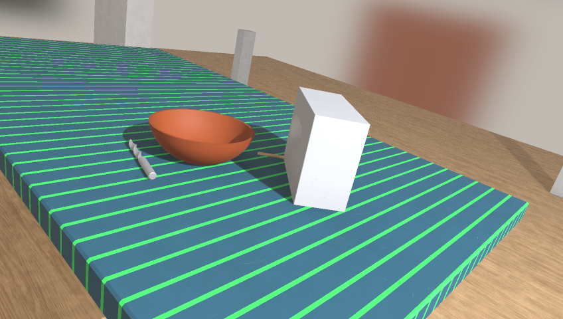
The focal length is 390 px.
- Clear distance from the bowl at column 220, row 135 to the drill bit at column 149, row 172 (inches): 0.9 inches
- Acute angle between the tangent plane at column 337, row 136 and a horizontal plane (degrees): 90°
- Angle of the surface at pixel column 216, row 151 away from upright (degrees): 22°
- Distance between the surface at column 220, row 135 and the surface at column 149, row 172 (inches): 5.8 inches
